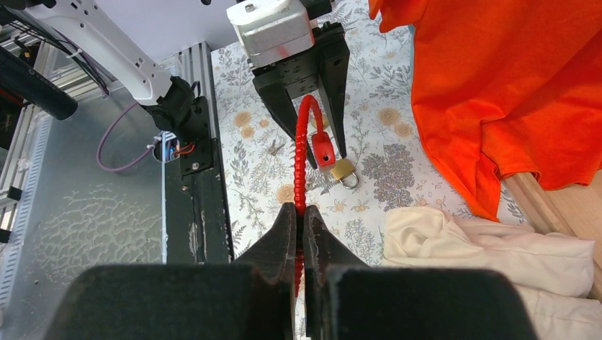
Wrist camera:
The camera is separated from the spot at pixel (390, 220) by 450 millimeters.
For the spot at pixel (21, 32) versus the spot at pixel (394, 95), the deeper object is the spot at pixel (21, 32).
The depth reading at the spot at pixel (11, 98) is 1055 millimeters.
